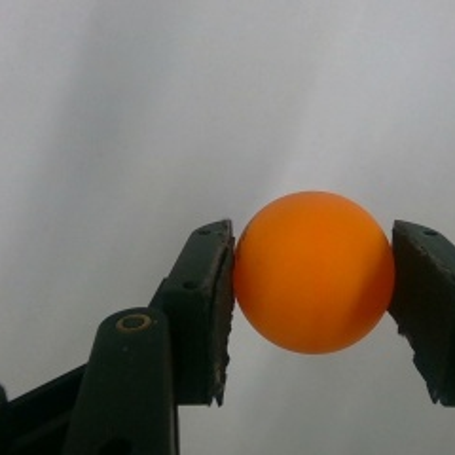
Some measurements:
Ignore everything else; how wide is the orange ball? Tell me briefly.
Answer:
Just about 1.3 in.
